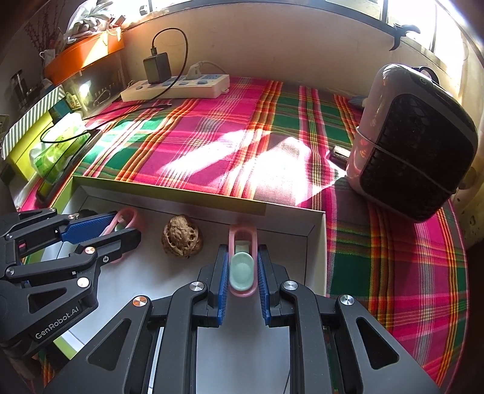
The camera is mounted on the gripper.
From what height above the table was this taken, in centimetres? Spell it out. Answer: Thirteen centimetres.
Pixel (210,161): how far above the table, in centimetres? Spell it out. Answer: Zero centimetres.
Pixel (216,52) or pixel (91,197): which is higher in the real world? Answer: Pixel (216,52).
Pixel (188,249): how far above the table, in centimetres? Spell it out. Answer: Two centimetres.
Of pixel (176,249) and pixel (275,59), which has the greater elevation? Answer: Pixel (275,59).
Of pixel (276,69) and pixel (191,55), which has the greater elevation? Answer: Pixel (191,55).
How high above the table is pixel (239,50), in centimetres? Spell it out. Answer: Seven centimetres.
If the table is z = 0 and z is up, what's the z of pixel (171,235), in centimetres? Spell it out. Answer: Three centimetres.
